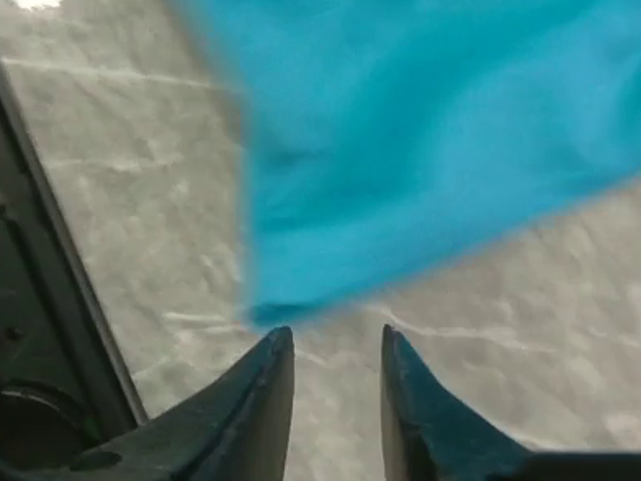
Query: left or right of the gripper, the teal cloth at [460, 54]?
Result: Right.
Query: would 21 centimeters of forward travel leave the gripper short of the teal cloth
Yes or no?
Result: No.
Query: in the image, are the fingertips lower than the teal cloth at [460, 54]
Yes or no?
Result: Yes.
